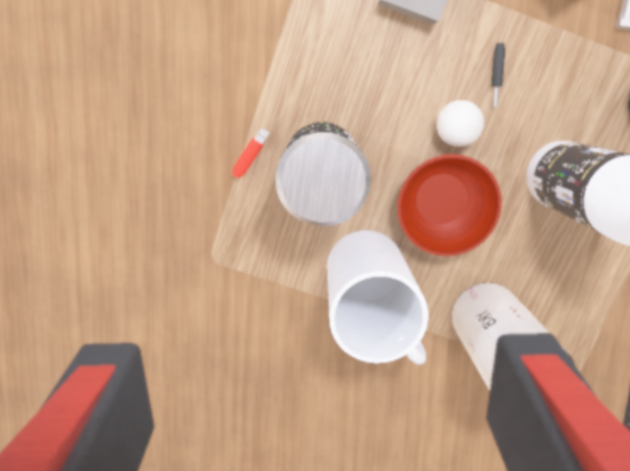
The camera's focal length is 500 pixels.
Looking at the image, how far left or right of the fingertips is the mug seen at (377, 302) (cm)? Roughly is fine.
6 centimeters to the right
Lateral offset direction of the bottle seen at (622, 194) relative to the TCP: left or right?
Right
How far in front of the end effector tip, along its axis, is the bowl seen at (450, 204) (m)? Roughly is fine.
0.36 meters
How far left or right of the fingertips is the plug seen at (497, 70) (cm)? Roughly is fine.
16 centimeters to the right
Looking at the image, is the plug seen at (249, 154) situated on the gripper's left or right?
Left
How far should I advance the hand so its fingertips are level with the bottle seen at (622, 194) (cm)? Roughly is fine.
24 centimeters
